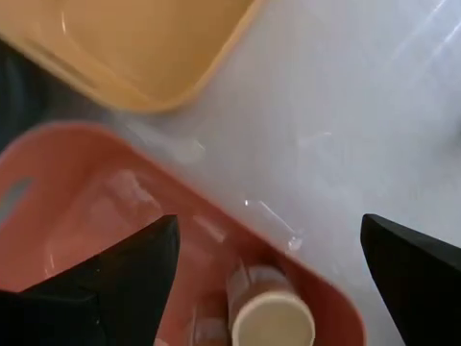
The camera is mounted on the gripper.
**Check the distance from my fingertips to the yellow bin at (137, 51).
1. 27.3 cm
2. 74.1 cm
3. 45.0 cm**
1. 27.3 cm

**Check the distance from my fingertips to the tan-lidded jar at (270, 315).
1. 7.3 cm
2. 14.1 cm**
2. 14.1 cm

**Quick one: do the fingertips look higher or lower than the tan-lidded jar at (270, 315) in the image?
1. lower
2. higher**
2. higher

